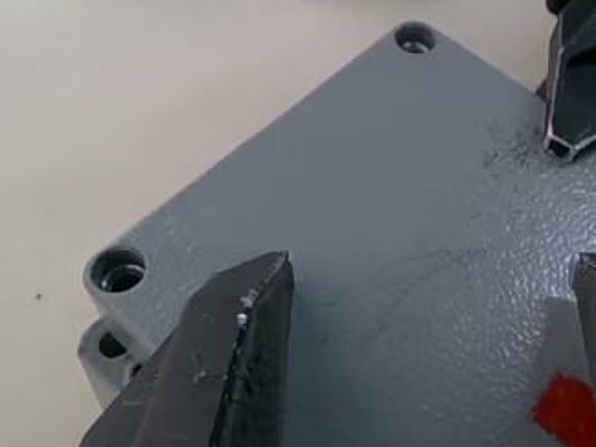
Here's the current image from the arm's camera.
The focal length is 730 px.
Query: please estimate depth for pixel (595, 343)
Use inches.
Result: 4in
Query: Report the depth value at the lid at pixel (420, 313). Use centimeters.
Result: 10cm
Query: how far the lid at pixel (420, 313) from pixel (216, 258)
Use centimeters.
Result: 3cm
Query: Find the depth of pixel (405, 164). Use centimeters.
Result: 12cm
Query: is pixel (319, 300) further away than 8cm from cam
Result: yep
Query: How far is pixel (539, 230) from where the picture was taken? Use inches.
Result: 4in
